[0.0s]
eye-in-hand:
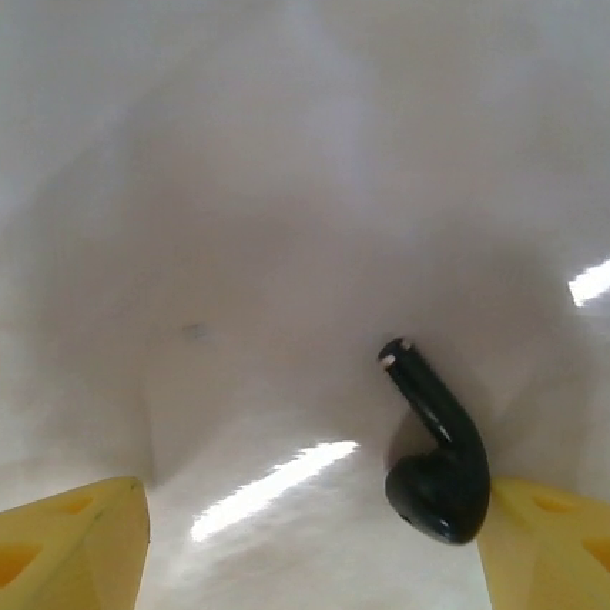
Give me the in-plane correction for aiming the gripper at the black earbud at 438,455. 2.0 cm to the right; 1.1 cm up.
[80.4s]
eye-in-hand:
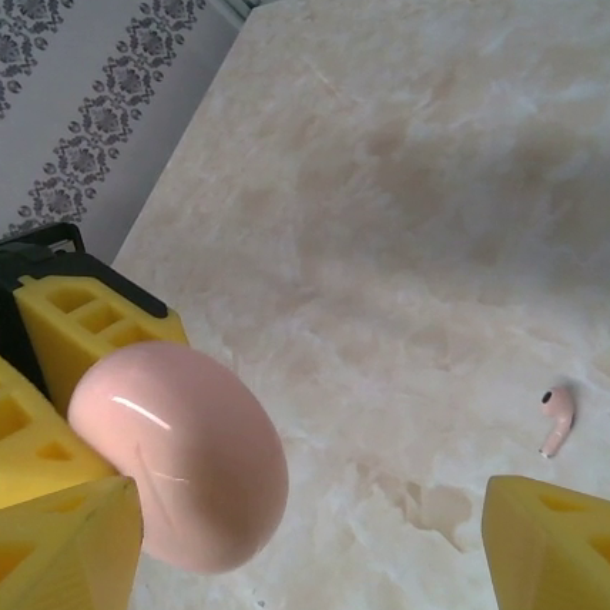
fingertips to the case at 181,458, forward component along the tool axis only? Around 0.6 cm.
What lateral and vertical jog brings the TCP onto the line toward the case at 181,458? 2.3 cm to the left; 0.5 cm up.
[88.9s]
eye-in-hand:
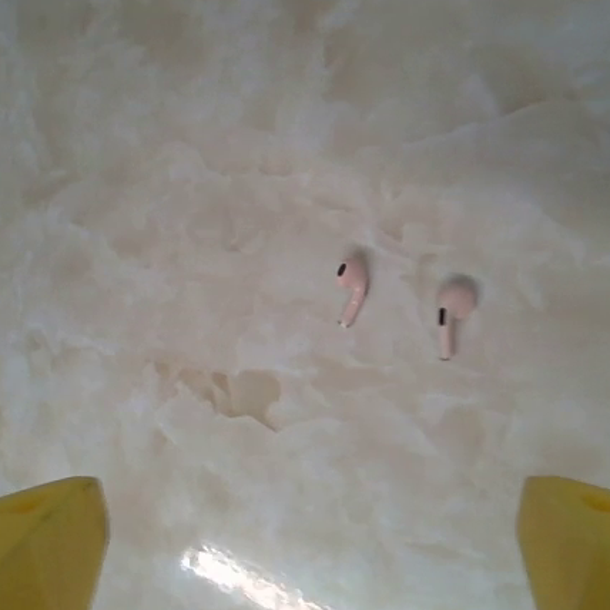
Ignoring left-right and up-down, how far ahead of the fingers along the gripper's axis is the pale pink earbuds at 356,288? Around 17.2 cm.
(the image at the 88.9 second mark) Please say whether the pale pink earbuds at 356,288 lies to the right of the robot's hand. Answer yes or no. Yes.
